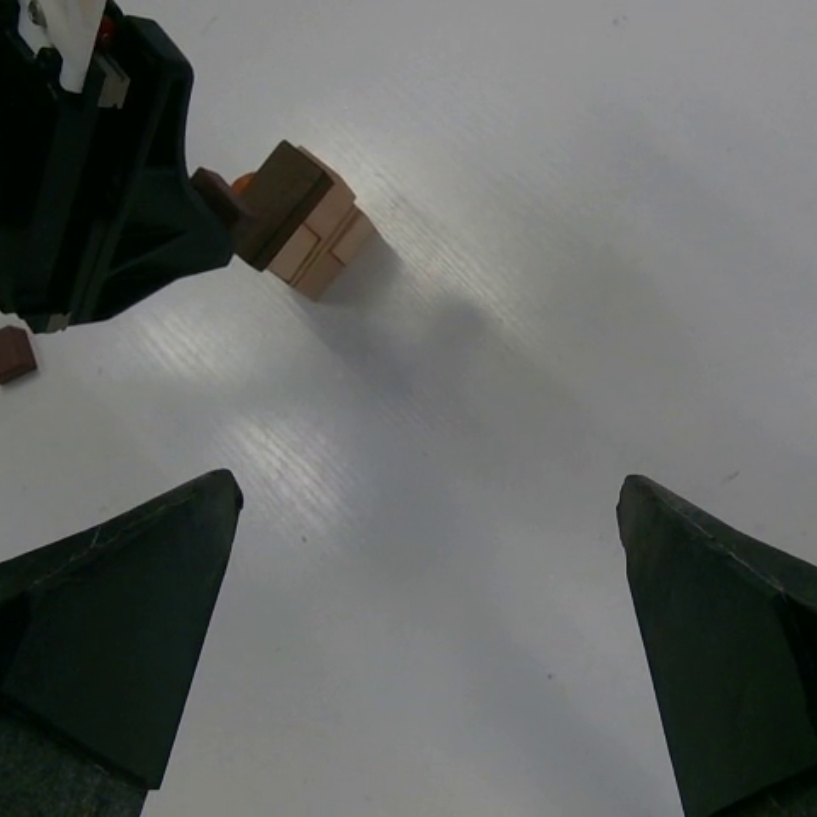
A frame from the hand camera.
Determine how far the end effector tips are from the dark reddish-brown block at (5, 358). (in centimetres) 40.6 centimetres
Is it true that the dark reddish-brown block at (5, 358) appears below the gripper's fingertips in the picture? no
